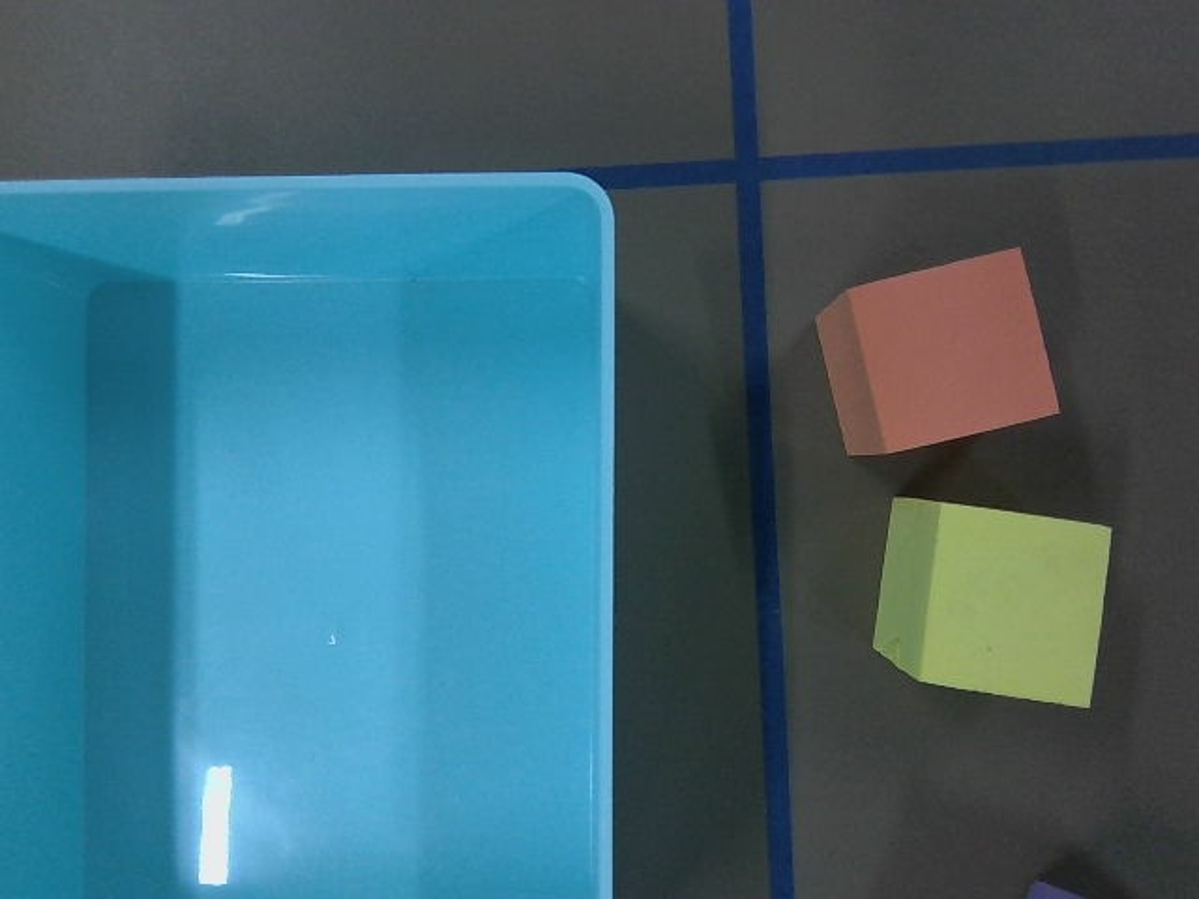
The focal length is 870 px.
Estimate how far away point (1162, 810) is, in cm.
35.7
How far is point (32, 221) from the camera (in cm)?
30.1
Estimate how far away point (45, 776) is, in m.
0.347
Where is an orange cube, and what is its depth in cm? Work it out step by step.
Pixel: (933, 351)
Edges: (831, 379), (1040, 330)
Apparent span = √((1040 - 831)² + (379 - 330)²) = 215 px
Real span ≈ 7.7 cm
Depth = focal length · real span / apparent span = 870 · 7.7 / 215 = 31.2 cm
